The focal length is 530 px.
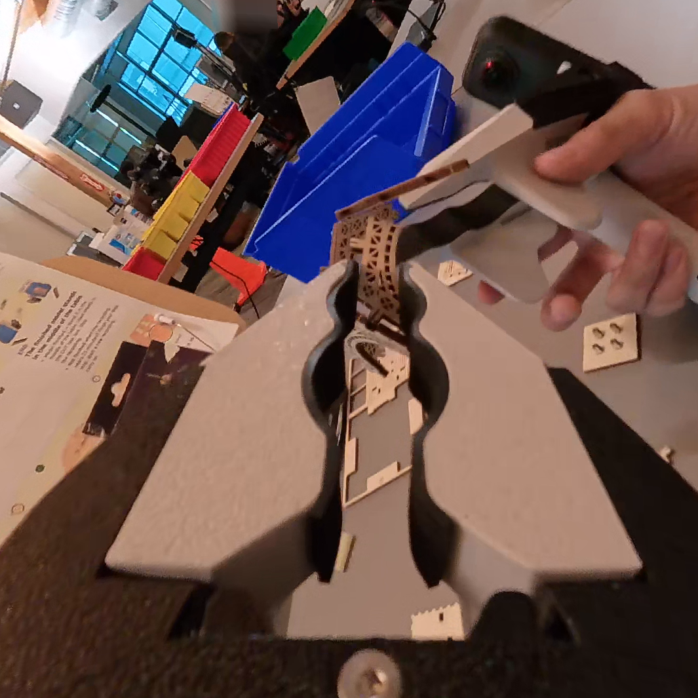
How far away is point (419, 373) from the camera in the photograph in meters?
0.103

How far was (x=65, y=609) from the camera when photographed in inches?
2.48

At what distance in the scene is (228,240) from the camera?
402.8 cm

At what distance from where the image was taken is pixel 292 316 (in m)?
0.111

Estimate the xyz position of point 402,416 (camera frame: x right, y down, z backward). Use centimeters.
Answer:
(4.5, 5.2, -42.5)

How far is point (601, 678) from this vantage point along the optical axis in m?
0.051

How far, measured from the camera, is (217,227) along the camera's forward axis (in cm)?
218.8

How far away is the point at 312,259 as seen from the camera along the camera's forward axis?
0.711 m

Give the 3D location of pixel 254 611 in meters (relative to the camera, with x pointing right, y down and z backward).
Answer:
(-0.010, 0.029, -0.062)

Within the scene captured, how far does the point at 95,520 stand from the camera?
7.2 centimetres

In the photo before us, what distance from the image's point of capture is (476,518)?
0.232 feet
